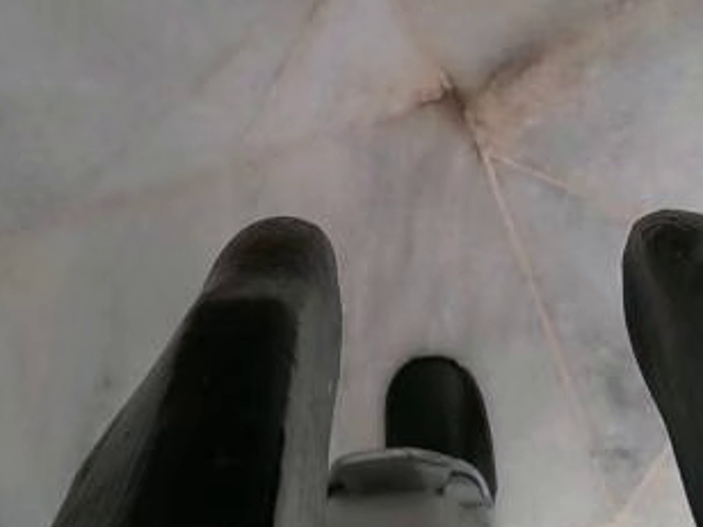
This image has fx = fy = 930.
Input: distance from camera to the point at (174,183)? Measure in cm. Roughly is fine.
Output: It's roughly 67 cm from the lens.
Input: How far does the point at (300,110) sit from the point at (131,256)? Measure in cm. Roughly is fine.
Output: Looks like 16 cm.
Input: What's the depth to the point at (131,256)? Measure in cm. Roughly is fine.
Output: Roughly 67 cm from the viewpoint.
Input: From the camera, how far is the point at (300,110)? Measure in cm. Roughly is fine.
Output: Roughly 66 cm.
